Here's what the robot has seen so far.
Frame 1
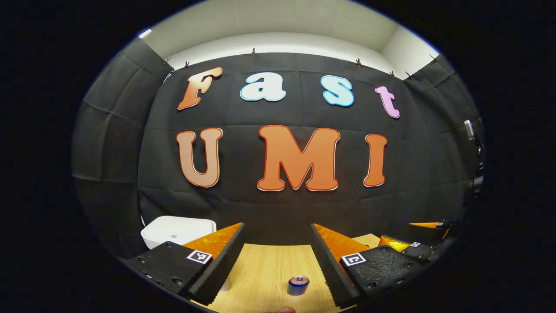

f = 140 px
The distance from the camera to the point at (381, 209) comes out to 61 centimetres.
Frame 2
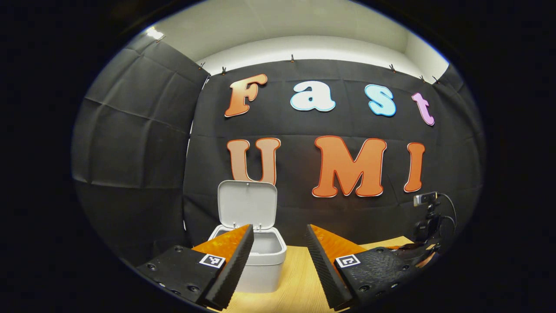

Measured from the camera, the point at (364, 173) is 58 centimetres away.
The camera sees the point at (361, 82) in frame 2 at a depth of 64 centimetres.
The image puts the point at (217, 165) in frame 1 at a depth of 63 centimetres.
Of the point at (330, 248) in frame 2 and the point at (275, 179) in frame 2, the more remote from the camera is the point at (275, 179) in frame 2.
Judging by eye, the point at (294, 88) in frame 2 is 76 centimetres from the camera.
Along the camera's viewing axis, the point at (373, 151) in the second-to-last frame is 60 centimetres out.
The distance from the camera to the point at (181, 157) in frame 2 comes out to 76 centimetres.
